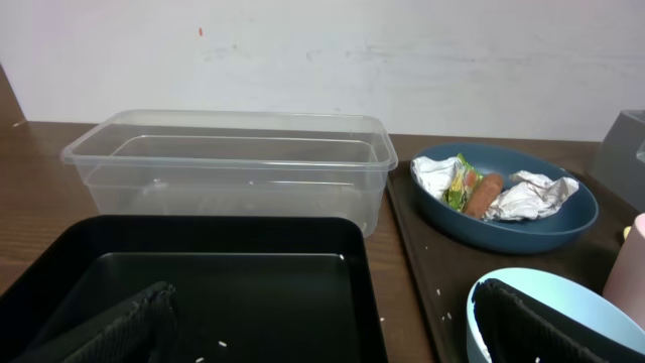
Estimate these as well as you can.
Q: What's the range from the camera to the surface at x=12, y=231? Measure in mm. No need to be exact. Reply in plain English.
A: The camera is 351mm from the surface at x=12, y=231.
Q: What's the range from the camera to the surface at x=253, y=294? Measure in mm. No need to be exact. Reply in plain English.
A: The camera is 289mm from the surface at x=253, y=294.
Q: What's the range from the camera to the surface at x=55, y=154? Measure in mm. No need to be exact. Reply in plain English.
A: The camera is 499mm from the surface at x=55, y=154.
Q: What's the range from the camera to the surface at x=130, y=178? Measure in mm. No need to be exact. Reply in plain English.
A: The camera is 309mm from the surface at x=130, y=178.
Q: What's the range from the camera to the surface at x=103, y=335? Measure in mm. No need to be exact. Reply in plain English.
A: The camera is 64mm from the surface at x=103, y=335.
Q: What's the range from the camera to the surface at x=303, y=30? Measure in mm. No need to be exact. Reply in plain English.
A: The camera is 531mm from the surface at x=303, y=30.
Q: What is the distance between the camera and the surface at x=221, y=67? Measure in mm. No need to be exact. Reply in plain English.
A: The surface at x=221, y=67 sits about 560mm away.
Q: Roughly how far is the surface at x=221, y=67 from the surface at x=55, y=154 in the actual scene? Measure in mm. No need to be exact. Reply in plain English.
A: Approximately 289mm.
